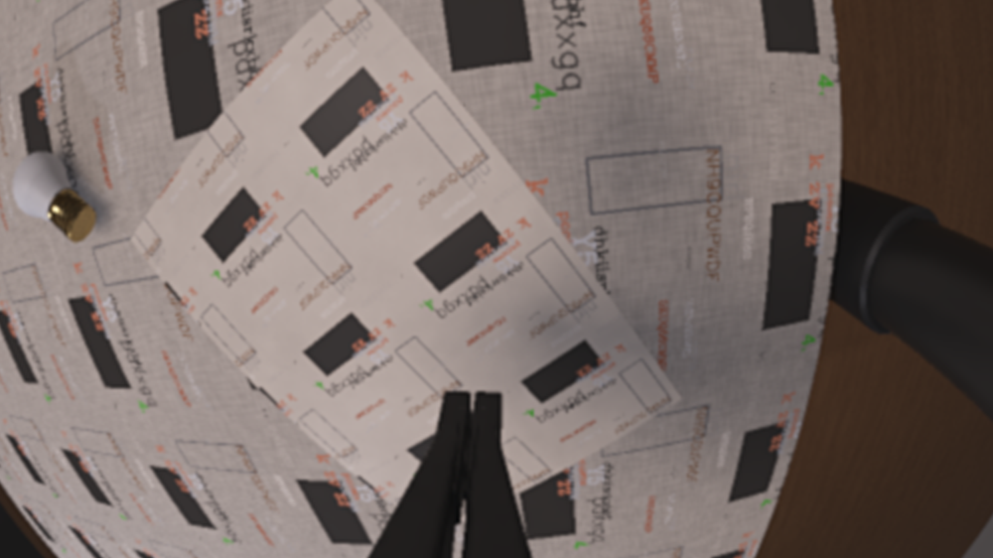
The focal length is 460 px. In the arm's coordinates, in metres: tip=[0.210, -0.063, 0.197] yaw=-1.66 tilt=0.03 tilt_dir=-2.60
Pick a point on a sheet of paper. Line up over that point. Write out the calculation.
Sheet of paper: at (391, 264)
Where the gripper would land: (483, 277)
Error right in the image: about -0.048 m
Error up in the image: about 0.007 m
Image right, in the arm's axes = (cos(yaw), sin(yaw)) = (cos(-1.66), sin(-1.66)) = (-0.089, -0.996)
Image up, in the arm's axes = (-sin(yaw), cos(yaw)) = (0.996, -0.089)
Move = error right * image right + error up * image up = -0.048 * (-0.089, -0.996) + 0.007 * (0.996, -0.089) = (0.011, 0.047) m
Goal = tip + move = (0.210, -0.063) + (0.011, 0.047) = (0.221, -0.016) m
Distance to move = sqrt(0.011^2 + 0.047^2) = 0.048 m
Already lined up (within 0.02 m)? 0.048 >= 0.02, so no
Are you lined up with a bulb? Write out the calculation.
Bulb: at (51, 196)
Where the gripper would land: (483, 277)
Error right in the image: about -0.266 m
Error up in the image: about 0.061 m
Image right, in the arm's axes = (cos(yaw), sin(yaw)) = (cos(-1.66), sin(-1.66)) = (-0.089, -0.996)
Image up, in the arm's axes = (-sin(yaw), cos(yaw)) = (0.996, -0.089)
Move = error right * image right + error up * image up = -0.266 * (-0.089, -0.996) + 0.061 * (0.996, -0.089) = (0.084, 0.260) m
Goal = tip + move = (0.210, -0.063) + (0.084, 0.260) = (0.294, 0.197) m
Distance to move = sqrt(0.084^2 + 0.260^2) = 0.273 m
Lined up (within 0.02 m)? 0.273 >= 0.02, so no
